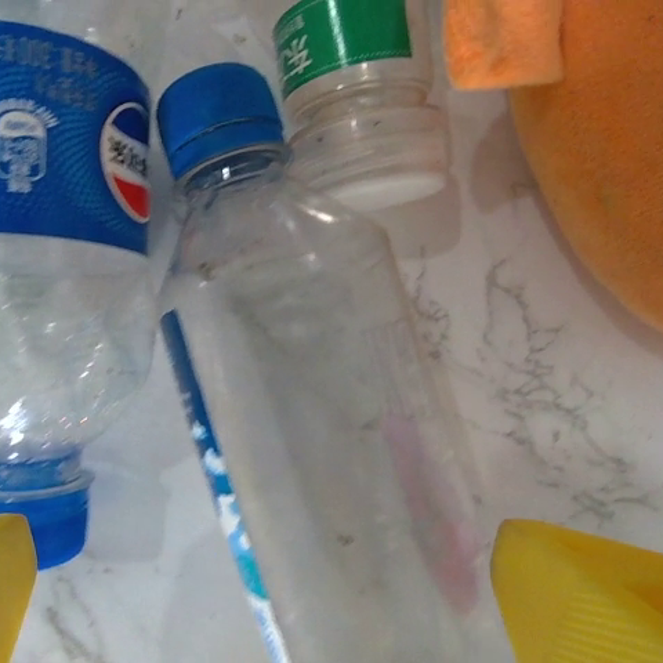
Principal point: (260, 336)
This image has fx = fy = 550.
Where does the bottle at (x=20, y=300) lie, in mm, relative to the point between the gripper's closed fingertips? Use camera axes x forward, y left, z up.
[11, 47, 43]
